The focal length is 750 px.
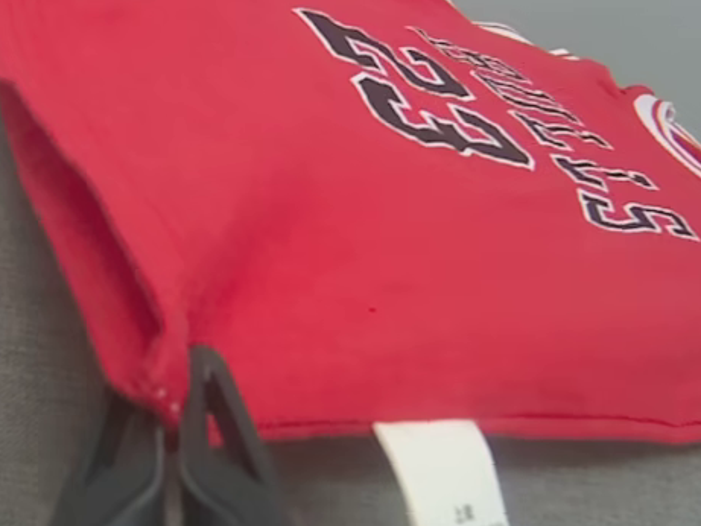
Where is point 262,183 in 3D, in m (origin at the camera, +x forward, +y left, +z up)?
(0.173, 0.020, 0.018)

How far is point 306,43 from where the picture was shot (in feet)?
0.840

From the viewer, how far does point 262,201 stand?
0.169 m

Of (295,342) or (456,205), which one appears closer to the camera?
(295,342)

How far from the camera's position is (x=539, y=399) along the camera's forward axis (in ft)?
0.614

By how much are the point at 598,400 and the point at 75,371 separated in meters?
0.131

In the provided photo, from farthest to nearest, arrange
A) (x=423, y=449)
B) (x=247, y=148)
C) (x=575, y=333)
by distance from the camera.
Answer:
(x=575, y=333), (x=247, y=148), (x=423, y=449)

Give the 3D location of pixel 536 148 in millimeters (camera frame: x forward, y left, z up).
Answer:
(295, -65, 42)

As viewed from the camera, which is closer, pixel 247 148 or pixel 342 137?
pixel 247 148

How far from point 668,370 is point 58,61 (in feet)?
0.598

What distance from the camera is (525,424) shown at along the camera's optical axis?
181mm

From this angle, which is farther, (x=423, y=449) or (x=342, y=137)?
(x=342, y=137)

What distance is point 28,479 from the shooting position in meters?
0.128

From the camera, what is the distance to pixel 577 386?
0.653ft

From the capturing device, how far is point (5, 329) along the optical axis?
0.465ft

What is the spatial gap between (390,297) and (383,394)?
0.032 m

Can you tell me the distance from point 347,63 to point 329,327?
0.133 meters

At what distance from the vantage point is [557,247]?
9.34 inches

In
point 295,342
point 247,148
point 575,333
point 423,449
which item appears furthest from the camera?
point 575,333

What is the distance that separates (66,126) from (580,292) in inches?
5.66

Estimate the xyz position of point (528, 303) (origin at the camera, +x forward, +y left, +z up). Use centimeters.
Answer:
(20.3, -4.3, -1.0)

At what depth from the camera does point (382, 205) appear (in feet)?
0.670

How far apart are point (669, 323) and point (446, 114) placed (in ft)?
0.320
